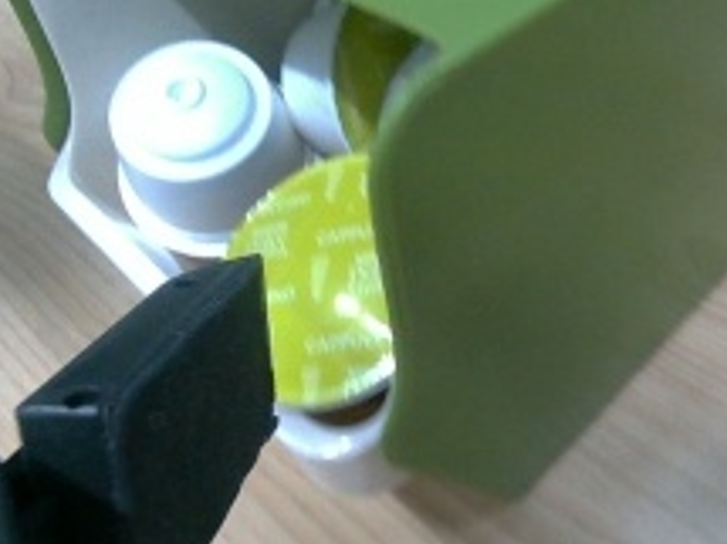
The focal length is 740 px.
**Question:** Find the box. Give the pixel, then the depth in centimeters.
**Answer:** column 600, row 146, 12.4 centimetres

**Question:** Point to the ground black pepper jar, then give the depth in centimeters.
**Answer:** I don't see the ground black pepper jar anywhere in the frame.

**Question:** In this image, is the spot at pixel column 126, row 62 over 45 centimetres away from the camera? True or false?
**Answer:** False

**Question:** what's the real distance the spot at pixel column 285, row 457 to the spot at pixel column 596, row 447
Tell me briefly.
**Answer:** Straight line: 8.4 centimetres.

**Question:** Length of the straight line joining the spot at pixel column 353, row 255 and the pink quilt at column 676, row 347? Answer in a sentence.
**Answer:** I can't spot any pink quilt.

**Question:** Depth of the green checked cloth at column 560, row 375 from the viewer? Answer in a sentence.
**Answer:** I don't see a green checked cloth.

